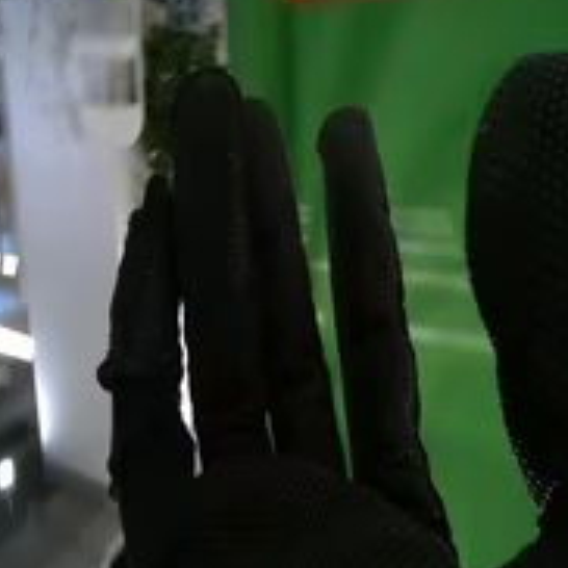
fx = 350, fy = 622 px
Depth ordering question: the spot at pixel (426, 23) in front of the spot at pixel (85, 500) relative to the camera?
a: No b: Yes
b: Yes
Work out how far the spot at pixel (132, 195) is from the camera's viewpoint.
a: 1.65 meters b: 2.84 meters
b: 2.84 meters
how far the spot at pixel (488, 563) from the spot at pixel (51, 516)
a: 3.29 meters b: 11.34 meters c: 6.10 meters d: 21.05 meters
a: 3.29 meters
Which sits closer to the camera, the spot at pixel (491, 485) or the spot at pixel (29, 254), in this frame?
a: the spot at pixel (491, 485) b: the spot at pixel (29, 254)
a: the spot at pixel (491, 485)
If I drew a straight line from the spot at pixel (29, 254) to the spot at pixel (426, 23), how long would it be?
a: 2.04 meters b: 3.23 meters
b: 3.23 meters
